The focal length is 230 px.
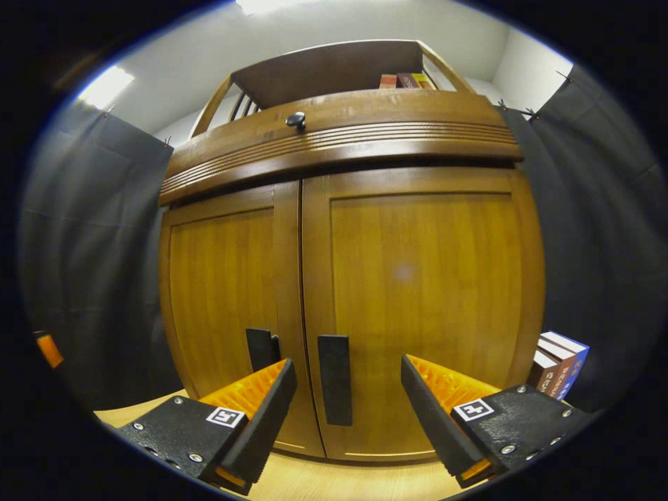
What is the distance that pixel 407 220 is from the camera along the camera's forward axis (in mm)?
223

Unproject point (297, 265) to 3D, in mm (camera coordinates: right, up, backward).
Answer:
(-42, -19, -250)

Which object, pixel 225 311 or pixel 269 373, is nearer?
pixel 269 373

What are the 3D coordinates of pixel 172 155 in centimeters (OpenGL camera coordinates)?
(-33.0, 22.2, -32.3)

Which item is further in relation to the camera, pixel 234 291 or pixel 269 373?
pixel 234 291

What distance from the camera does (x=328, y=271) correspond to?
0.782 ft

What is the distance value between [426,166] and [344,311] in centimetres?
21.0

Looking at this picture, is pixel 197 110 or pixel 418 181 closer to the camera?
pixel 418 181

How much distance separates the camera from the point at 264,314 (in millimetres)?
254

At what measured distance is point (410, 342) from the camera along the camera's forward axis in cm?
20.7

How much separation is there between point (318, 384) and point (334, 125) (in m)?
0.375

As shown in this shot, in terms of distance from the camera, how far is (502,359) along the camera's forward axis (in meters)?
0.171

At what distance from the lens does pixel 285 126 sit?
0.876 feet

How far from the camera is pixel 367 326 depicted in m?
0.221

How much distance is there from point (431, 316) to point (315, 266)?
0.140 m

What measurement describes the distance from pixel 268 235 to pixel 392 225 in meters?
0.145

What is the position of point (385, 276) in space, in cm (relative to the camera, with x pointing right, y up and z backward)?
(5.3, -3.0, -22.2)

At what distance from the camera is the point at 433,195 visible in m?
0.217

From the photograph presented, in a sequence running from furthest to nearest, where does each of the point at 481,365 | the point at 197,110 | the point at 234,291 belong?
the point at 197,110 > the point at 234,291 > the point at 481,365

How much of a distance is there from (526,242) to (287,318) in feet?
0.971

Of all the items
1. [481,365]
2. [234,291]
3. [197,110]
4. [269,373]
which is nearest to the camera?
[269,373]

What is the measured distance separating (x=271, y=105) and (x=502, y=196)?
843 millimetres

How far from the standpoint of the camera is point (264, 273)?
0.259 m
